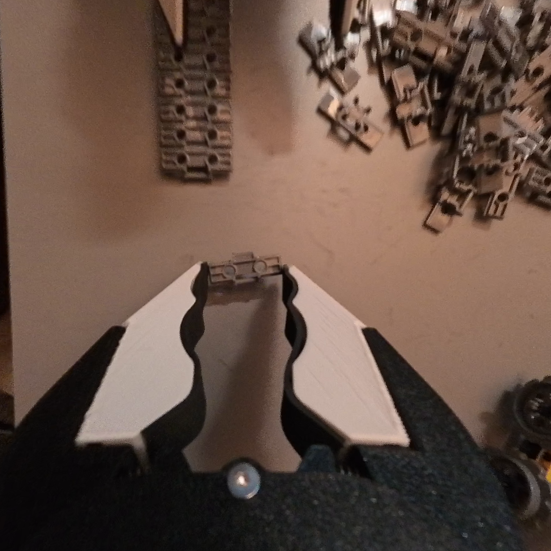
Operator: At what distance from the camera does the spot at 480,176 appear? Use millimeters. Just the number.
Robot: 172
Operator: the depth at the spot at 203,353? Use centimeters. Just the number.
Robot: 16.6
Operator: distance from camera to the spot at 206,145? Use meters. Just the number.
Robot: 0.156
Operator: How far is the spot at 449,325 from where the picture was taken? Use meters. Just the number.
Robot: 0.184
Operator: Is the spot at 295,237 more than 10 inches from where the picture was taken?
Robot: No
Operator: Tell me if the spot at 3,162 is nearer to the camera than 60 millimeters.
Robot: No
